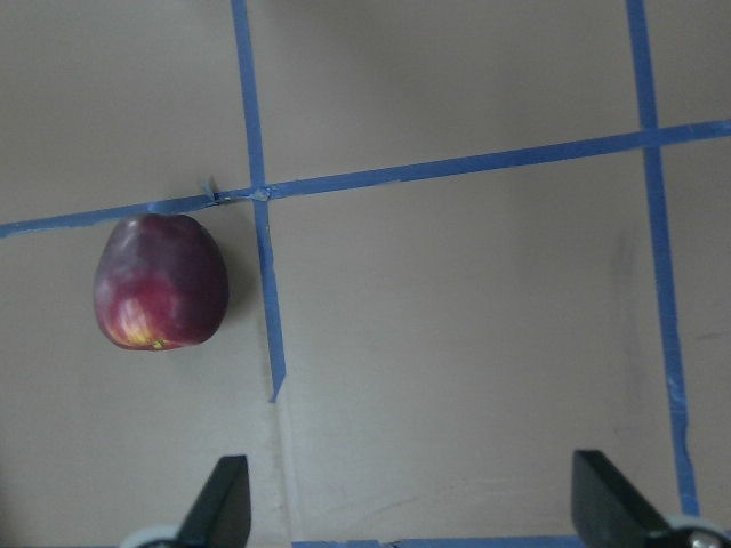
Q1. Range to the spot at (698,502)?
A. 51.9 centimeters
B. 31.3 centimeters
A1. B

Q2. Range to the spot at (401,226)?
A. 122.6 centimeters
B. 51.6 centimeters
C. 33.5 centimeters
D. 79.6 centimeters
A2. C

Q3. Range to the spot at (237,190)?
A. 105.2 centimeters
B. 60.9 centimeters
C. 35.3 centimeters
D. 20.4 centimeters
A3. C

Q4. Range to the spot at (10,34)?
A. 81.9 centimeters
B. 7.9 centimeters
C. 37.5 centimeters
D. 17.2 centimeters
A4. C

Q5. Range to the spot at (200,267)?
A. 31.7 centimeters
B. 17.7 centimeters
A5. A

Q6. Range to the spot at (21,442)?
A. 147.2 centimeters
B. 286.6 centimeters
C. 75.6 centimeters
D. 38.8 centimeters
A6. D

